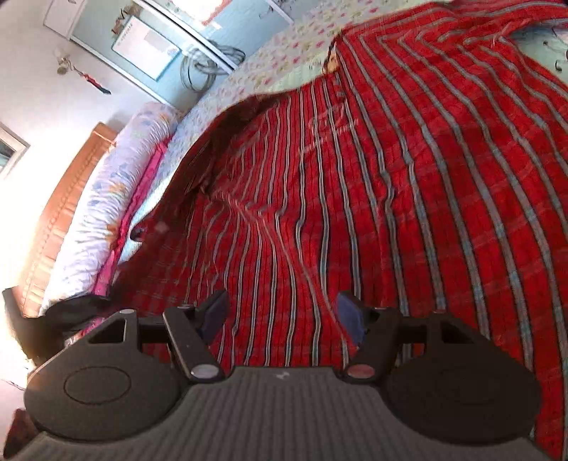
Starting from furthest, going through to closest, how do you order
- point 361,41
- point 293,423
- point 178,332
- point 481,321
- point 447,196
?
point 361,41
point 447,196
point 481,321
point 178,332
point 293,423

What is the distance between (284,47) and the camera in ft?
2.335

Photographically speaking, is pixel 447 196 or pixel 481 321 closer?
pixel 481 321

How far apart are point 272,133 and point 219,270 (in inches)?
8.93

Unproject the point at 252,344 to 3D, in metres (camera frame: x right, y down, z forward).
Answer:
(-0.032, 0.099, 0.227)

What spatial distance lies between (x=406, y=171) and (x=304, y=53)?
549 mm

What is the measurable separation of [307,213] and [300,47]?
0.619 meters

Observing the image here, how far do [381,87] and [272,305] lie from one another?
0.280 m

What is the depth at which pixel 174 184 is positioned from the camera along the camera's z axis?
43.5 centimetres

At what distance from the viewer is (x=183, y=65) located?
181.9 cm

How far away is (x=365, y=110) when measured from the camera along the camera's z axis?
272mm

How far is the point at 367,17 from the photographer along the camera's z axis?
43.3 cm

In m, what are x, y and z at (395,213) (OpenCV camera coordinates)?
(0.082, -0.018, 0.190)

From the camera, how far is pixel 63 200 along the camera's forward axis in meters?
1.110

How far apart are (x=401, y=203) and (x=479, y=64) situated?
7.43 inches

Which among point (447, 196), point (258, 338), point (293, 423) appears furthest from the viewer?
point (258, 338)

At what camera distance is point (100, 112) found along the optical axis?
5.091ft

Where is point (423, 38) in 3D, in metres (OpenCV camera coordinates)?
(0.183, -0.269, 0.243)

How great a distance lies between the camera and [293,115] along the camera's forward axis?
1.245ft

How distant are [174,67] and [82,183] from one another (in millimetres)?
1333

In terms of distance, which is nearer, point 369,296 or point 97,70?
point 369,296

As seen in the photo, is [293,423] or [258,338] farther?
[258,338]

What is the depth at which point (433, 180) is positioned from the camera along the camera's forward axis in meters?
0.175
